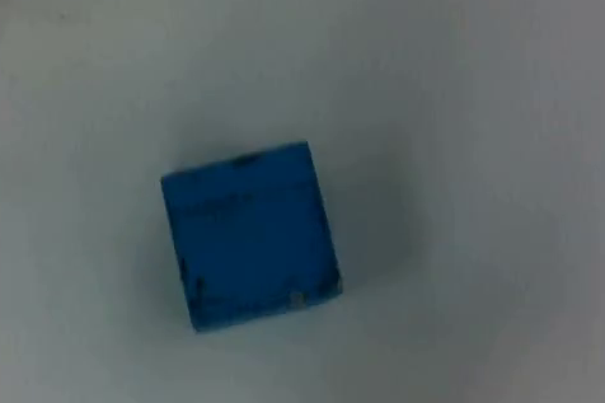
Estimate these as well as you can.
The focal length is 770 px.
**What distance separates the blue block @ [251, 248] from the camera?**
0.250 m

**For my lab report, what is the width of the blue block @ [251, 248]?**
0.050 m

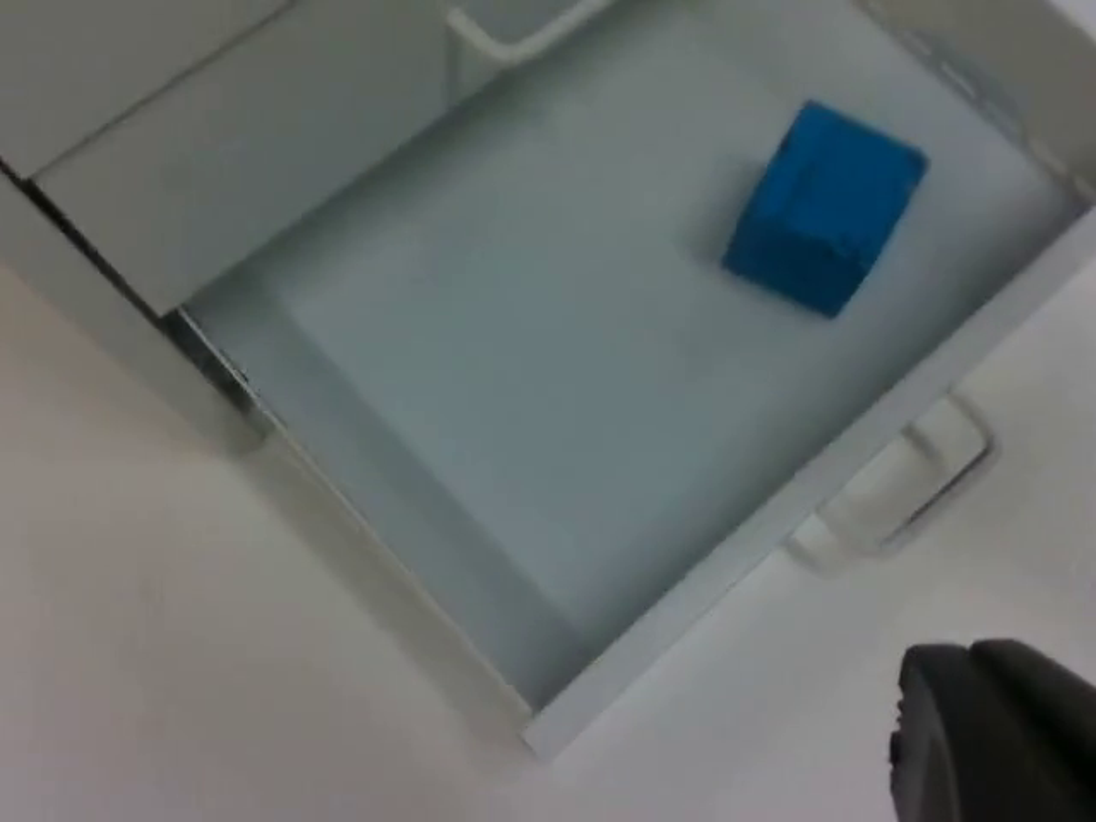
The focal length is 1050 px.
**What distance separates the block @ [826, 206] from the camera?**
0.364 m

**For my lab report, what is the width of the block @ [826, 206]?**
0.048 m

